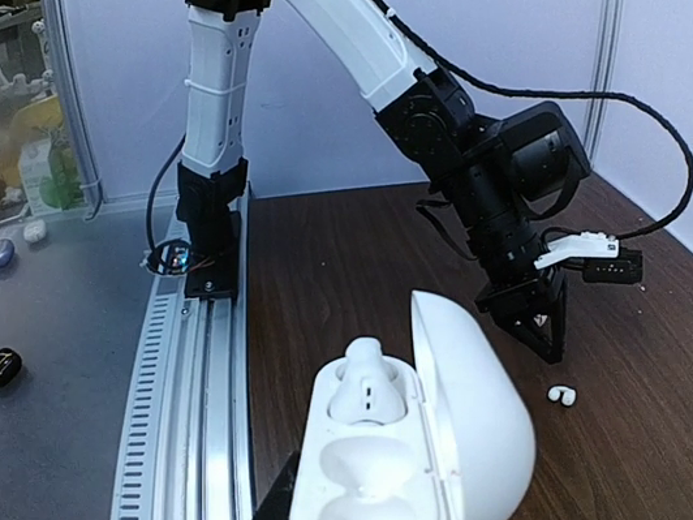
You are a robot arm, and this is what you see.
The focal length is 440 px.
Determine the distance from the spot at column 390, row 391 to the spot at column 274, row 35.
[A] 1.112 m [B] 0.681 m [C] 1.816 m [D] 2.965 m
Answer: [B]
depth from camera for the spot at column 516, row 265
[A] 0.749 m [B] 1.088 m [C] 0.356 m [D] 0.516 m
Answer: [C]
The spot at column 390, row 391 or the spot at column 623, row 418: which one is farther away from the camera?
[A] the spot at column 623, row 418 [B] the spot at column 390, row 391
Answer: [A]
